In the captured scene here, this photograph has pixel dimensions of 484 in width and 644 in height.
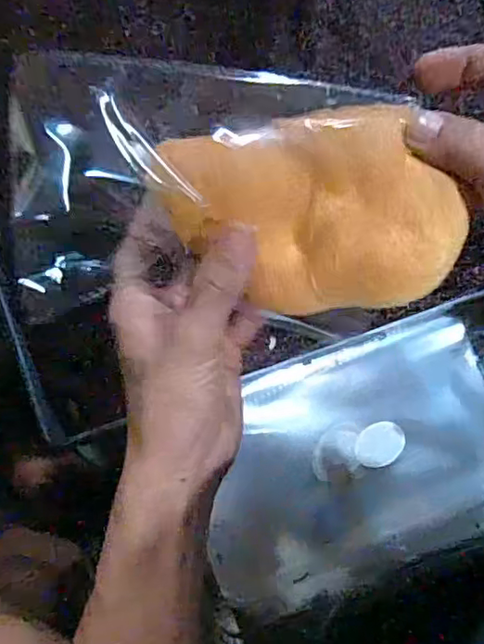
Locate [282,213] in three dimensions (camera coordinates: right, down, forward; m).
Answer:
(0.018, -0.048, 0.261)

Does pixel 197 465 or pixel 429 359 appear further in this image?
pixel 429 359

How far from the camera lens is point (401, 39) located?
0.489 metres

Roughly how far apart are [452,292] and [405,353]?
63mm

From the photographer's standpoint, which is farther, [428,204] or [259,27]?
[259,27]

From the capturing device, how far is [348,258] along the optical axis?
0.252 m

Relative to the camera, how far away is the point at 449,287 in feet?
1.498

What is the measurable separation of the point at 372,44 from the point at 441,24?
2.62 inches

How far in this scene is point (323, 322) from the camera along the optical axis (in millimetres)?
457

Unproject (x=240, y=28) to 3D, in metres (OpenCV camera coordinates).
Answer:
(-0.001, -0.248, 0.507)

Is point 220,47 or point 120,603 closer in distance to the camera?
point 120,603

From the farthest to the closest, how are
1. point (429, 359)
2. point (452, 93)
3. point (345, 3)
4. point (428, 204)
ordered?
point (345, 3) → point (429, 359) → point (452, 93) → point (428, 204)

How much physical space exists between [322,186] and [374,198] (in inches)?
0.92

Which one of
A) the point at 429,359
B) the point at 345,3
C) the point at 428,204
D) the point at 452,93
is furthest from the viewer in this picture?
the point at 345,3

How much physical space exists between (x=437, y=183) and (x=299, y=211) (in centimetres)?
5.9

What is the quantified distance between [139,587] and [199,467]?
0.059m

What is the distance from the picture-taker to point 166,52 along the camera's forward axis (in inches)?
19.77

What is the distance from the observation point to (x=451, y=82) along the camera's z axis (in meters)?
0.268

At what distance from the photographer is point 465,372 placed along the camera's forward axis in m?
0.432

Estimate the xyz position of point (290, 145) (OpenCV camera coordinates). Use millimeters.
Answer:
(21, -77, 259)

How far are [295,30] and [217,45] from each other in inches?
2.62

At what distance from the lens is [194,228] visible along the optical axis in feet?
0.880

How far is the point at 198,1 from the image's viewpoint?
1.686 ft
